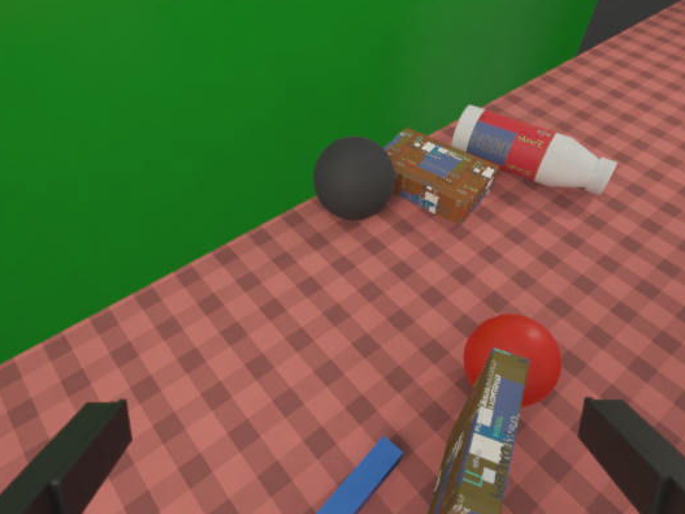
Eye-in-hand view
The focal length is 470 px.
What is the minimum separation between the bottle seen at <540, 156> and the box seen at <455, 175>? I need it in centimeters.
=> 1.0 cm
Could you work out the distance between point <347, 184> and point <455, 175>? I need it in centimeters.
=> 10.6 cm
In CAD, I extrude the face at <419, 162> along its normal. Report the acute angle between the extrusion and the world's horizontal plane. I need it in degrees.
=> 90°
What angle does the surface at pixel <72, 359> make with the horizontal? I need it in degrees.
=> 0°
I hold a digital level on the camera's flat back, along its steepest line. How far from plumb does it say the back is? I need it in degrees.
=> 49°
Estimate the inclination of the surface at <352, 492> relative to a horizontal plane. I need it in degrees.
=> 0°
